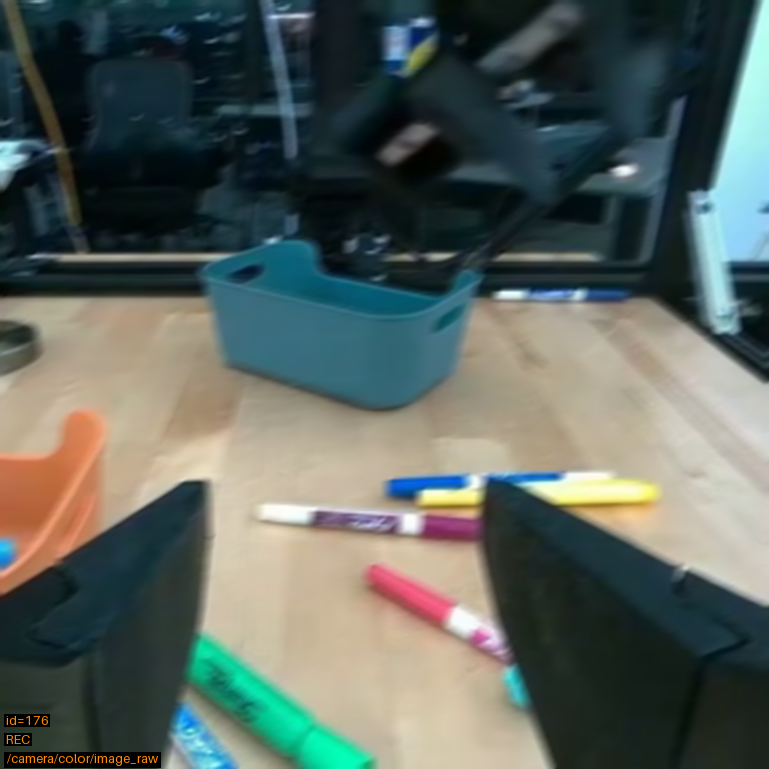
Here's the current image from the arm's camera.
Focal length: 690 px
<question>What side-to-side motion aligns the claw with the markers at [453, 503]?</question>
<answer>Right 3.3 in.</answer>
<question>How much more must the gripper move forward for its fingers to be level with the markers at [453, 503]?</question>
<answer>10.1 in.</answer>
